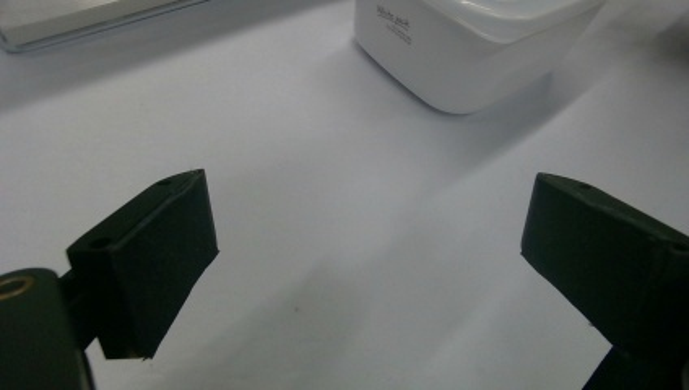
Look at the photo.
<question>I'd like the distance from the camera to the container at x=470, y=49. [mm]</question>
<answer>158mm</answer>
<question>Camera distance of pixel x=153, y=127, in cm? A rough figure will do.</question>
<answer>18cm</answer>
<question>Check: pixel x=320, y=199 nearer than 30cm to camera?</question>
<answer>yep</answer>
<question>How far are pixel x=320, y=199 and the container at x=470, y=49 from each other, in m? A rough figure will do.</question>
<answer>0.10m</answer>
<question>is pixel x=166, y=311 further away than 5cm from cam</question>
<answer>yep</answer>
